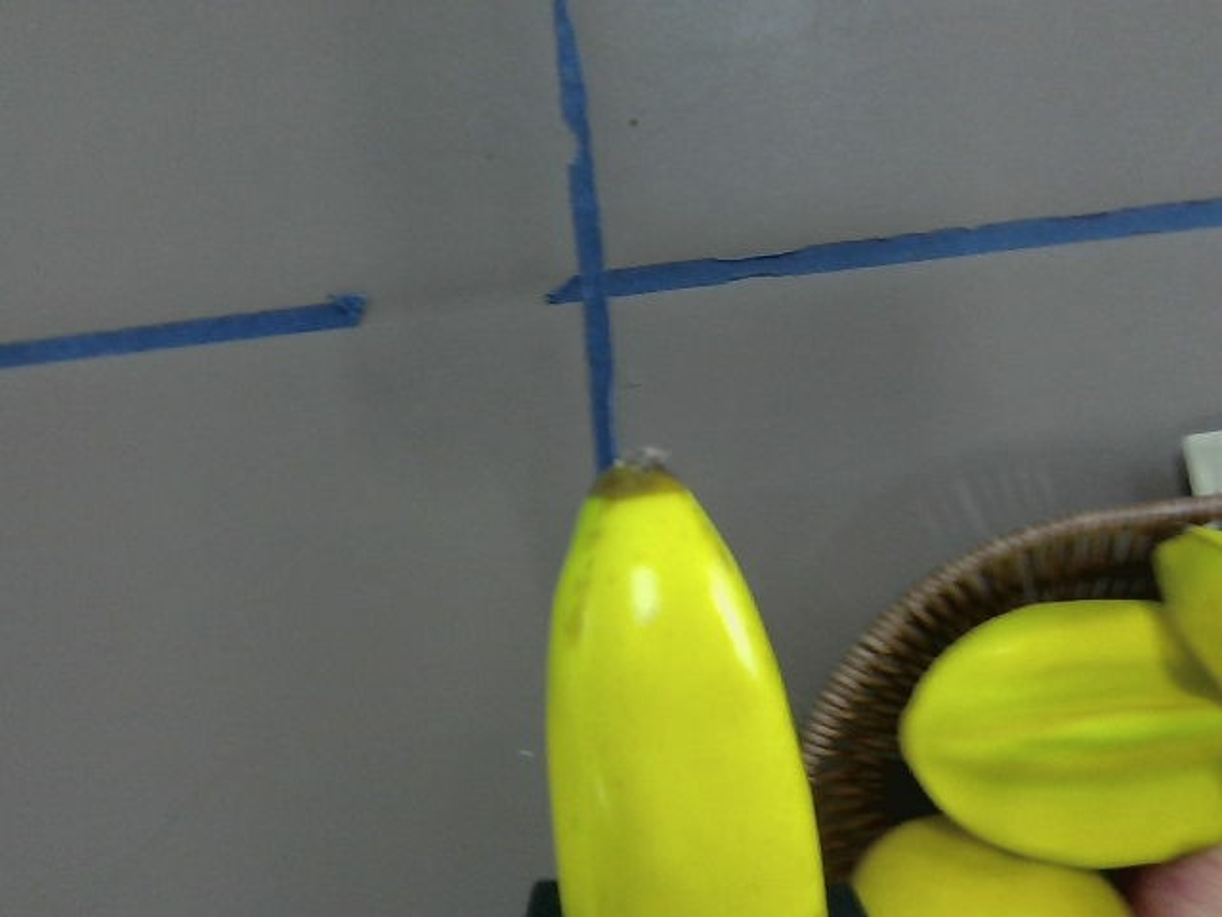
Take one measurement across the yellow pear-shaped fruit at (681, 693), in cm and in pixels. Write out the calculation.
Real size ≈ 3.6 cm
Edges: (548, 704), (781, 685)
Size in pixels = √((781 − 548)² + (704 − 685)²) = 234 px
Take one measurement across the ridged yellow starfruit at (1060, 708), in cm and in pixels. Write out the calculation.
Real size ≈ 7.0 cm
Edges: (1060, 602), (1060, 862)
Size in pixels = 862 − 602 = 260 px
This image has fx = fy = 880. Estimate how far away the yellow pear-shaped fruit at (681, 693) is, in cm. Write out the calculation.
Distance from the camera = focal length × real size ÷ size in pixels = 880 × 3.6 ÷ 234 = 13.5 cm
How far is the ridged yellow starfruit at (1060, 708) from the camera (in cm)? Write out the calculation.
Distance from the camera = focal length × real size ÷ size in pixels = 880 × 7.0 ÷ 260 = 23.7 cm
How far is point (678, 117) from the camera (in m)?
0.319
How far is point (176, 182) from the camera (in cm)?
34.3
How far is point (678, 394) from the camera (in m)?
0.319
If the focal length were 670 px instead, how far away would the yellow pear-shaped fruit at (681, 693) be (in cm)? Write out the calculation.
Distance from the camera = focal length × real size ÷ size in pixels = 670 × 3.6 ÷ 234 = 10.3 cm
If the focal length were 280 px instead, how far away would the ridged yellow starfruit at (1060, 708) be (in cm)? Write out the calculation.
Distance from the camera = focal length × real size ÷ size in pixels = 280 × 7.0 ÷ 260 = 7.5 cm
